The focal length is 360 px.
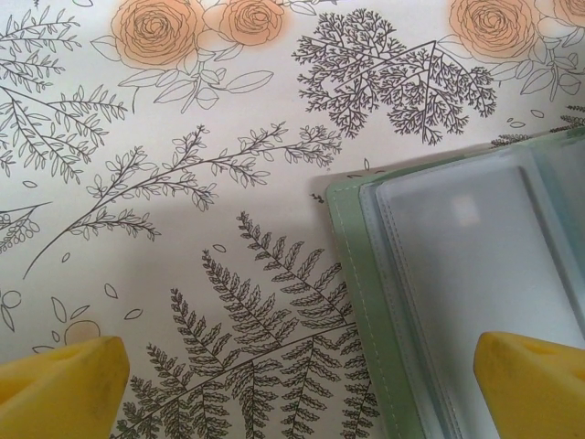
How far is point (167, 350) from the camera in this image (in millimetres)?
127

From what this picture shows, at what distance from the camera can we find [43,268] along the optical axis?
13.2cm

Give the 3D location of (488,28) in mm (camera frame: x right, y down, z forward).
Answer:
(84, -84, 154)

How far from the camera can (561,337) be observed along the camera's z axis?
126mm

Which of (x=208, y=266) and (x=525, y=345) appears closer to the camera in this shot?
(x=525, y=345)

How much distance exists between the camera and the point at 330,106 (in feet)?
0.479

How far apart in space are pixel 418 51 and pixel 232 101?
0.082 meters

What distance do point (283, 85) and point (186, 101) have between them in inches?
1.60

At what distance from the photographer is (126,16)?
155mm

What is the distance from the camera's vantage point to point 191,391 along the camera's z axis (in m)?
0.124

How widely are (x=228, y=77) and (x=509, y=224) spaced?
12.6 cm

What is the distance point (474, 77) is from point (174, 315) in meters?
0.155

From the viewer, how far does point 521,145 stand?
0.142 meters

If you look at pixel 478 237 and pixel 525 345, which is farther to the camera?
pixel 478 237

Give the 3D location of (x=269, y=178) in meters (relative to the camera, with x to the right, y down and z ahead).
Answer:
(-0.010, -0.016, 0.140)

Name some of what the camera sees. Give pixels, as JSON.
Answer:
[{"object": "clear sleeves", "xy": [466, 265]}]

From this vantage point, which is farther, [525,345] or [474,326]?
[474,326]

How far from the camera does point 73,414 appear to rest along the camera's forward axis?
2.88 inches
